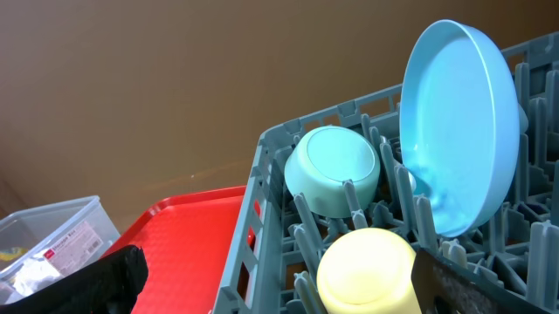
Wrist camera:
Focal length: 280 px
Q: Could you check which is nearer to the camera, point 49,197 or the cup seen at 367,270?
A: the cup seen at 367,270
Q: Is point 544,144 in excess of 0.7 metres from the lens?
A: no
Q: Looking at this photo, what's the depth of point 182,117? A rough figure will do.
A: 0.65 metres
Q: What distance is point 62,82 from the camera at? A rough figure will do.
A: 0.65 metres
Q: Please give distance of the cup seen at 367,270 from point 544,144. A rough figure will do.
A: 0.28 metres
